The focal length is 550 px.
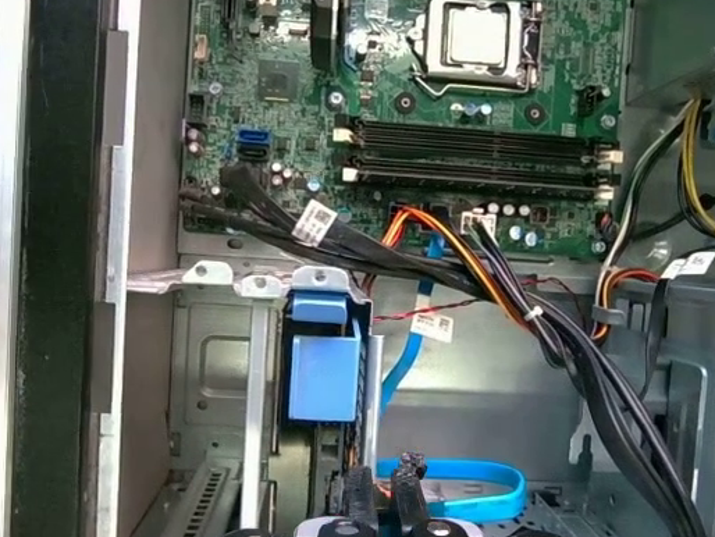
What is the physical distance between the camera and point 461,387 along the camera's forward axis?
335 millimetres

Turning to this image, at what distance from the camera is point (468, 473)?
32.1 centimetres

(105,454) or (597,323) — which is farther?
(597,323)

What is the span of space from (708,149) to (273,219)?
0.27 m

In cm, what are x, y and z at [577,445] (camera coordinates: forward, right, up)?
(27.9, 11.2, -9.0)

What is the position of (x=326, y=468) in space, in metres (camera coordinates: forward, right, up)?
(0.176, -0.010, -0.064)

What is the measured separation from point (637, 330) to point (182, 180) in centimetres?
24.9

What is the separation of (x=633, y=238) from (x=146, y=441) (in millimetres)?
289

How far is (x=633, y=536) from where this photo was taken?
0.28 meters

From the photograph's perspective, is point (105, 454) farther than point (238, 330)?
No

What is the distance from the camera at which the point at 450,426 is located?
1.100 feet

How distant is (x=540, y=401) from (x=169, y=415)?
0.727ft

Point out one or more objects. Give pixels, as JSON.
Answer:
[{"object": "blue flat cable", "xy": [497, 507]}]

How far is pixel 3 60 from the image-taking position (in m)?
0.14

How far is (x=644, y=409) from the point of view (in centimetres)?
23.7

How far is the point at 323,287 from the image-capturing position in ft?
0.55

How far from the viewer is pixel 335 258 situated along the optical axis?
249 millimetres

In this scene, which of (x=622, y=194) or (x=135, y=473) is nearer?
(x=135, y=473)
